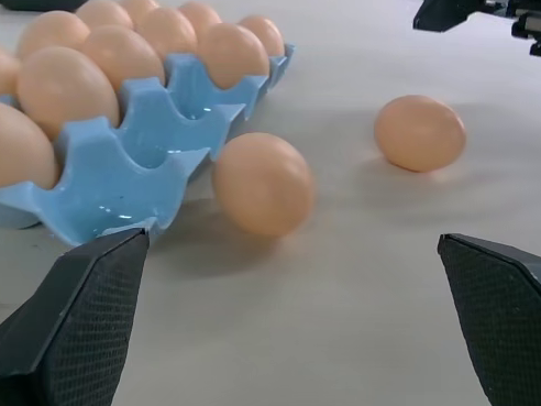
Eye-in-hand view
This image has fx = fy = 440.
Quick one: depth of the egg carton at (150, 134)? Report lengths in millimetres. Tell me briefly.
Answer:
The camera is 207mm from the egg carton at (150, 134).
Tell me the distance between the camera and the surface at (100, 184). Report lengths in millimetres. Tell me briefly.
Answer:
The surface at (100, 184) sits about 173mm away.
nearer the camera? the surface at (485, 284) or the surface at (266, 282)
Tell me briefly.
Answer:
The closer one is the surface at (485, 284).
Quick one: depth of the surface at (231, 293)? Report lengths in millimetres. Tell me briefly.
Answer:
Roughly 159mm.
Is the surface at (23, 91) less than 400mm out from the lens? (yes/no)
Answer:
Yes.
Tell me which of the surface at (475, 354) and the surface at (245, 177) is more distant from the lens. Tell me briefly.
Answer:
The surface at (245, 177), it's more distant.
